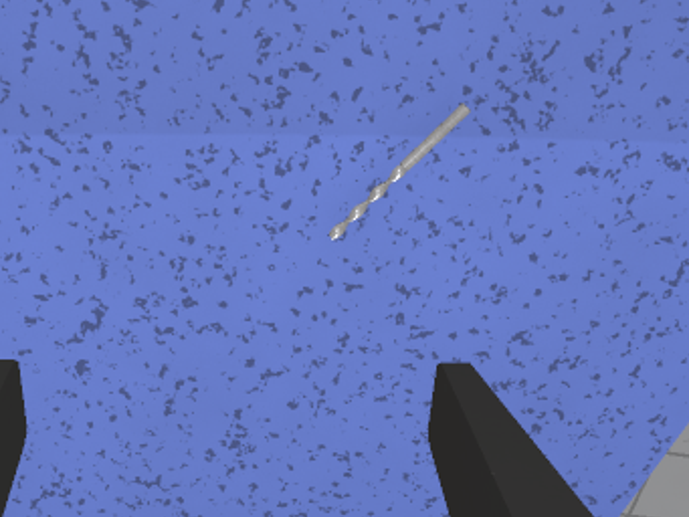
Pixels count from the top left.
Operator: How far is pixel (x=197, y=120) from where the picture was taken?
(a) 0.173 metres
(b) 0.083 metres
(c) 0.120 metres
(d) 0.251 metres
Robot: d
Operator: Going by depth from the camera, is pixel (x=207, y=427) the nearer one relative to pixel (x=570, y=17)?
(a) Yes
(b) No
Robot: b
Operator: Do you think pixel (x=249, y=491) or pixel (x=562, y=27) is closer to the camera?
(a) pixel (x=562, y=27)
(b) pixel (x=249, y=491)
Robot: a
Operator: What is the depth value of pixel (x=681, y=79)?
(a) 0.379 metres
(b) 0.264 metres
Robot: b
